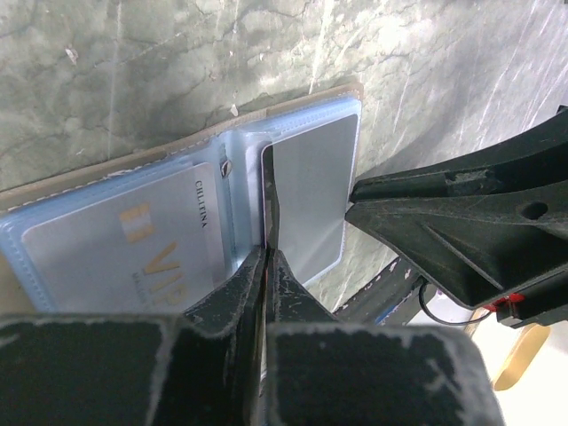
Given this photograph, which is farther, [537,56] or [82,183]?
[537,56]

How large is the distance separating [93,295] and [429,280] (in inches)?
6.09

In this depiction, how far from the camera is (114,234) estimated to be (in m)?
0.114

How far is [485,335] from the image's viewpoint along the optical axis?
73.1 cm

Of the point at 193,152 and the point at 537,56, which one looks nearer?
the point at 193,152

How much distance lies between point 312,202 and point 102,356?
137 millimetres

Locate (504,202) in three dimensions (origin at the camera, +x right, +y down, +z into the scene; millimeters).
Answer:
(91, -5, 141)

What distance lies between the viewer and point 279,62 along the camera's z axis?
0.129 meters

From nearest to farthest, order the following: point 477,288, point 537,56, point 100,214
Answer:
point 100,214 < point 477,288 < point 537,56

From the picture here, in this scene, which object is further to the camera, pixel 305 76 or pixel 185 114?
pixel 305 76

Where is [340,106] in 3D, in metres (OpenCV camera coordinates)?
(0.024, -0.045, 0.145)

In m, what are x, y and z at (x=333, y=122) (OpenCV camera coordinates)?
(0.021, -0.038, 0.143)

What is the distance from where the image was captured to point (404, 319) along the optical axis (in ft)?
1.198

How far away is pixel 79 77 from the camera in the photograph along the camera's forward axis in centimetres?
8.8

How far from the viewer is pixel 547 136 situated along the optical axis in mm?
149

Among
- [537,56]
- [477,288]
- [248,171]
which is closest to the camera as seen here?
[248,171]

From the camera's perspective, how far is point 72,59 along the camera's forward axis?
86mm

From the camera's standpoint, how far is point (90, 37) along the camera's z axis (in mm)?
87

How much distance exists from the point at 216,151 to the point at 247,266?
43 mm

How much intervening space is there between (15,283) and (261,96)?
9.8 cm

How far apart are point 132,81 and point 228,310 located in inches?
2.71

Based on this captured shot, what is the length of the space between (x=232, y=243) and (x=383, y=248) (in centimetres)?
15.0

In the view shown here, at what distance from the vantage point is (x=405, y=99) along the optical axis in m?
0.197
